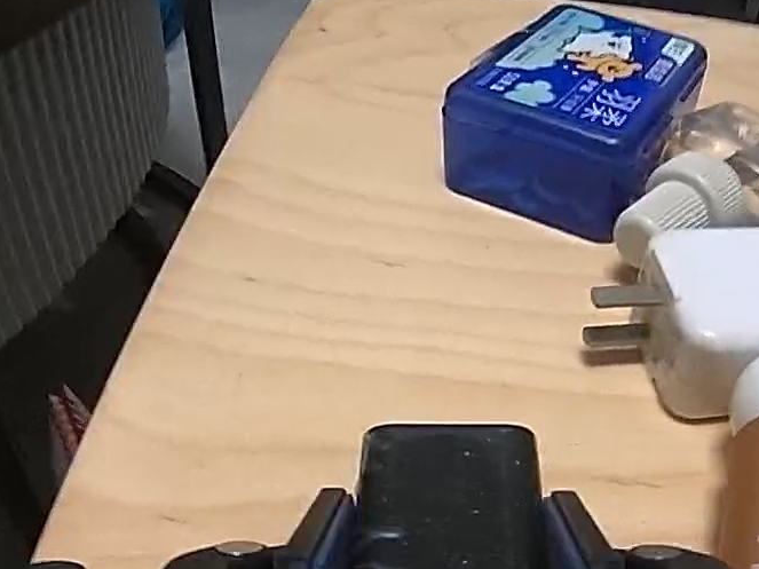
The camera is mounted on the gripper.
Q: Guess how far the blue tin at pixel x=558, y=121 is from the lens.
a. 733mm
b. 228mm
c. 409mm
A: b. 228mm
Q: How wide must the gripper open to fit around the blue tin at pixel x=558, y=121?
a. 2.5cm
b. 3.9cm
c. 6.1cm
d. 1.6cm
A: c. 6.1cm
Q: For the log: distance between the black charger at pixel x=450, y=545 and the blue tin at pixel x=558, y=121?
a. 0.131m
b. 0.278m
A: a. 0.131m
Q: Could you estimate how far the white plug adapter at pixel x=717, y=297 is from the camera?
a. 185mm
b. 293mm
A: a. 185mm
